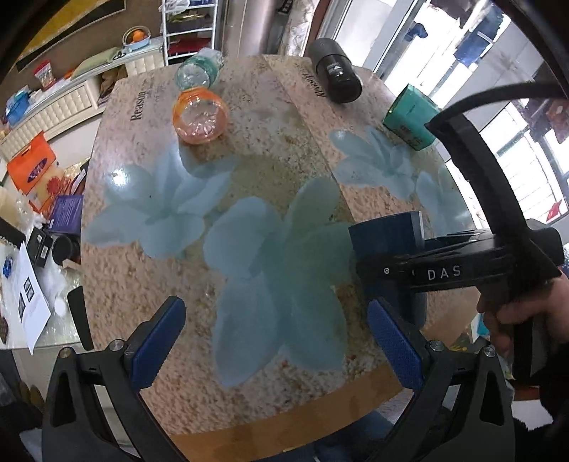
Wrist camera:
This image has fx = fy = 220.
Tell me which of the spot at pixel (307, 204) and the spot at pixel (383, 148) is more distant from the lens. The spot at pixel (383, 148), by depth.
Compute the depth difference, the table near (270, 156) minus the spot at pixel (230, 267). Around 5.4 cm deeper.
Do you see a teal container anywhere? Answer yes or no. Yes
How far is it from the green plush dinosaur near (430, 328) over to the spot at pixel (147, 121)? The camera can't see the green plush dinosaur from here.
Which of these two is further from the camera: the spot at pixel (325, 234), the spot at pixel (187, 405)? The spot at pixel (325, 234) sits farther back.
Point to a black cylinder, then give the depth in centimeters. (334, 76), 28.8 cm
